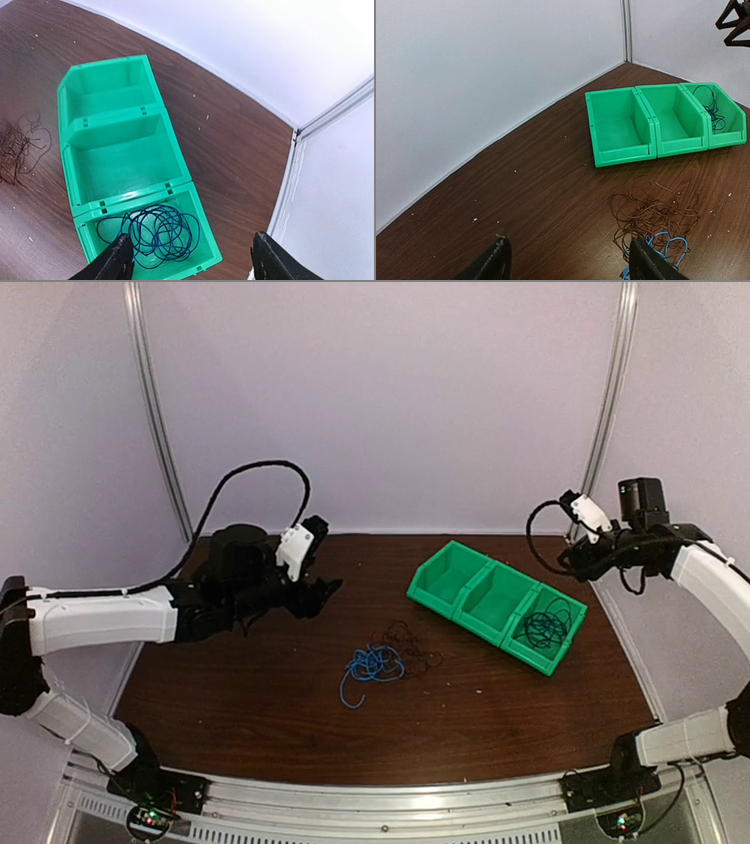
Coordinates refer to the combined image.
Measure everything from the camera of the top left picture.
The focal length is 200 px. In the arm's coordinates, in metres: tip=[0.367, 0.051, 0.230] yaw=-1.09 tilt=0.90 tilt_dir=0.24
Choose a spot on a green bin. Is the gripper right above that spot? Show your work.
Green bin: at (105, 64)
Where the gripper would land: (152, 233)
Error right in the image ~ -0.112 m
Error up in the image ~ 0.261 m
Image right, in the arm's axes = (cos(yaw), sin(yaw)) = (cos(-1.09), sin(-1.09)) = (0.462, -0.887)
Image up, in the arm's axes = (-sin(yaw), cos(yaw)) = (0.887, 0.462)
Move = error right * image right + error up * image up = -0.112 * (0.462, -0.887) + 0.261 * (0.887, 0.462) = (0.180, 0.220) m
Target = tip + move = (0.367, 0.051) + (0.180, 0.220) = (0.547, 0.271) m
Distance to move = sqrt(0.180**2 + 0.220**2) = 0.284 m
Lined up (within 0.02 m)? 0.284 >= 0.02, so no
